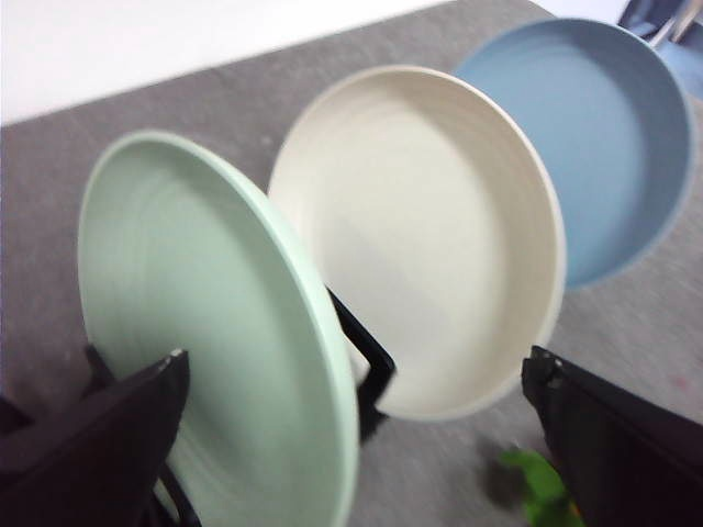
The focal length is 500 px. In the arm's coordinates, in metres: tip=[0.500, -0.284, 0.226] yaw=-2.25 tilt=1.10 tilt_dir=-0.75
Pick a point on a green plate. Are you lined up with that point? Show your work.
Green plate: pixel (191, 264)
Where the gripper would land if lowered vertically: (344, 422)
Gap right in the picture: about -0.070 m
Gap up in the picture: about 0.088 m
Picture right, in the arm's axes = (cos(yaw), sin(yaw)) = (cos(-2.25), sin(-2.25)) = (-0.628, -0.778)
Picture up, in the arm's axes = (-sin(yaw), cos(yaw)) = (0.778, -0.628)
Move = gap right * picture right + gap up * picture up = -0.070 * (-0.628, -0.778) + 0.088 * (0.778, -0.628) = (0.112, -0.001) m
Target = tip + move = (0.500, -0.284) + (0.112, -0.001) = (0.612, -0.285) m
Length of the move = sqrt(0.112^2 + (-0.001)^2) = 0.112 m
Lined up (within 0.02 m)? 0.112 >= 0.02, so no
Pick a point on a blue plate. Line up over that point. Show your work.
Blue plate: pixel (599, 104)
Where the gripper would land if lowered vertically: (344, 422)
Gap right in the picture: about 0.192 m
Gap up in the picture: about 0.275 m
Picture right, in the arm's axes = (cos(yaw), sin(yaw)) = (cos(-2.25), sin(-2.25)) = (-0.628, -0.778)
Picture up, in the arm's axes = (-sin(yaw), cos(yaw)) = (0.778, -0.628)
Move = gap right * picture right + gap up * picture up = 0.192 * (-0.628, -0.778) + 0.275 * (0.778, -0.628) = (0.093, -0.322) m
Target = tip + move = (0.500, -0.284) + (0.093, -0.322) = (0.593, -0.606) m
Length of the move = sqrt(0.093^2 + (-0.322)^2) = 0.335 m
Lined up to begin with (within 0.02 m)? 0.335 >= 0.02, so no
